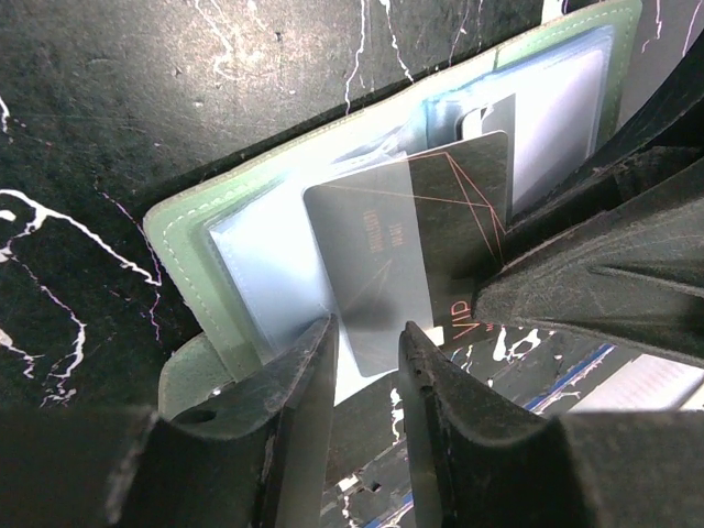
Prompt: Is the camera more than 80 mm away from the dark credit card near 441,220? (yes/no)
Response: Yes

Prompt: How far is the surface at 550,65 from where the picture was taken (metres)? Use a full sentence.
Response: The surface at 550,65 has a depth from the camera of 0.136 m.

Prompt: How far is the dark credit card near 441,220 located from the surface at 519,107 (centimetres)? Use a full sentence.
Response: The distance of the dark credit card near 441,220 from the surface at 519,107 is about 3.9 cm.

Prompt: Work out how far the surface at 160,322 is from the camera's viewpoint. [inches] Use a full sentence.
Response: The surface at 160,322 lies at roughly 4.7 in from the camera.

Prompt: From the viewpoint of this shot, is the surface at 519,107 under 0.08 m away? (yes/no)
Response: No

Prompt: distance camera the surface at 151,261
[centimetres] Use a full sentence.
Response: In this image, the depth of the surface at 151,261 is roughly 11.0 cm.

